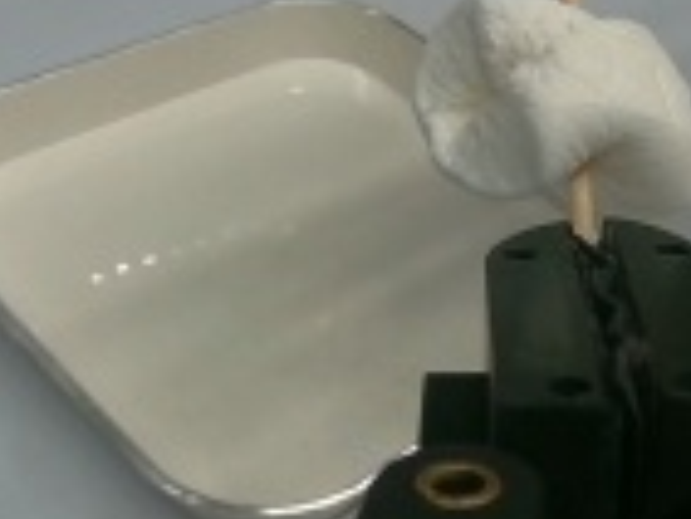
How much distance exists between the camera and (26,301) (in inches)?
10.07

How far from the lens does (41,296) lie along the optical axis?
10.12 inches

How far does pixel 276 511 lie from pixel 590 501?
5.14 inches

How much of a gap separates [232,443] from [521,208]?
0.110m

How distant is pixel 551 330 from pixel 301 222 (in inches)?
7.79

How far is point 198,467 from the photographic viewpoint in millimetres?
224

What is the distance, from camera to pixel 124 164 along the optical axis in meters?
0.294

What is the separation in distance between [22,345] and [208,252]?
5.9 cm

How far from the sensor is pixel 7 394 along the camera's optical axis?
0.238 m

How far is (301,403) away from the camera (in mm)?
238

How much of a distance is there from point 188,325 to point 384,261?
0.052m

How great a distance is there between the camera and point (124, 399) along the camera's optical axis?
0.237 meters

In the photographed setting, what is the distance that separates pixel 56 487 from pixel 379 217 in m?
0.109

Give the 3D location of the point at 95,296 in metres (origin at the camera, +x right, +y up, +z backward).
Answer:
(-0.057, -0.009, -0.258)

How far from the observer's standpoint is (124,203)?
0.283 m

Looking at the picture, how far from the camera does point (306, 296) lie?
0.262m

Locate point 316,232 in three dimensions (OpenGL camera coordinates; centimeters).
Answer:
(-0.7, 0.7, -27.9)

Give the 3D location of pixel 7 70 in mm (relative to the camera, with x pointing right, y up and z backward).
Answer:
(-96, 54, -324)
